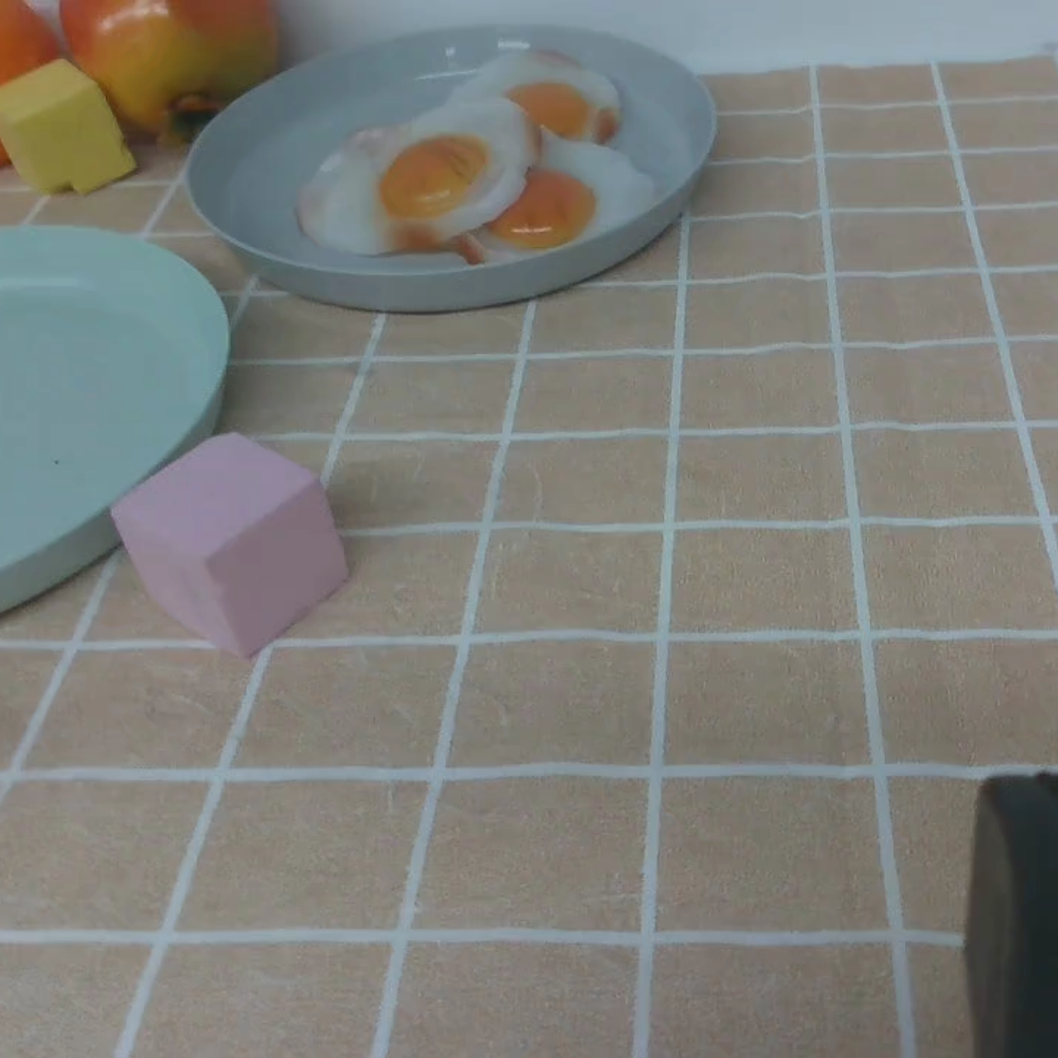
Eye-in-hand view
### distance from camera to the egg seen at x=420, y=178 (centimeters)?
~45.6 centimeters

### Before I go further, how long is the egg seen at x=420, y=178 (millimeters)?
~89 millimeters

